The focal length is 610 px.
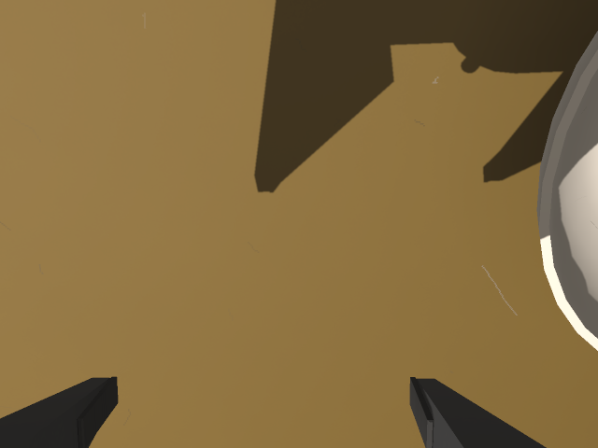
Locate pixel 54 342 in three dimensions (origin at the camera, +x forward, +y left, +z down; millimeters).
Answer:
(247, 99, 48)

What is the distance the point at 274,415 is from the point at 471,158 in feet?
0.477

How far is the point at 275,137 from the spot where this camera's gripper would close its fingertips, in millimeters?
95

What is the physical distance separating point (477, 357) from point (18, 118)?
0.675 ft

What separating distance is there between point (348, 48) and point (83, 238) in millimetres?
117

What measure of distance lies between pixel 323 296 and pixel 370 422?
78 mm

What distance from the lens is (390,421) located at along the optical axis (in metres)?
0.283

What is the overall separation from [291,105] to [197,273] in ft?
0.249

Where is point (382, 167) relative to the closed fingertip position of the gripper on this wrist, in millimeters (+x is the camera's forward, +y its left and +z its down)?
(73, -38, -60)

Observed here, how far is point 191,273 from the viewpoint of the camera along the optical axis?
23.5 cm

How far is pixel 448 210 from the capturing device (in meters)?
0.228

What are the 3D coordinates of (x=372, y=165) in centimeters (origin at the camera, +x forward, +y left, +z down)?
(21.7, -2.6, -2.1)

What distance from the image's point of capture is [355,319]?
251 millimetres

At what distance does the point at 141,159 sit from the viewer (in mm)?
210

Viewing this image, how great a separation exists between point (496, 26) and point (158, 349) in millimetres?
178

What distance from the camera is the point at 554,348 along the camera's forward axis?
26.7 centimetres

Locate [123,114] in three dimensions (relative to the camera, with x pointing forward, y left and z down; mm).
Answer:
(202, 58, -36)

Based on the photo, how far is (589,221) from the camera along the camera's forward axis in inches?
8.55

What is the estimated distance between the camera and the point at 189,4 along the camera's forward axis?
186 millimetres

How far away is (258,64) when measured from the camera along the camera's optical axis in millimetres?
196
